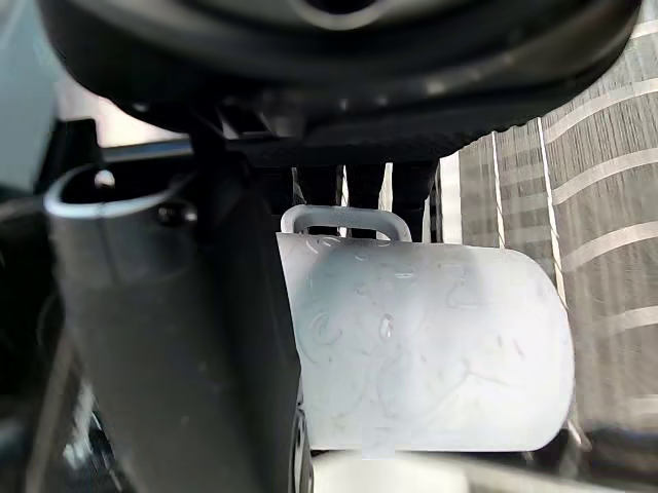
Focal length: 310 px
point x=547, y=52 camera depth (cm)	4.4
point x=75, y=341 camera depth (cm)	4.4
point x=561, y=393 camera depth (cm)	8.5
point x=137, y=259 camera depth (cm)	4.1
point x=468, y=70 camera depth (cm)	4.6
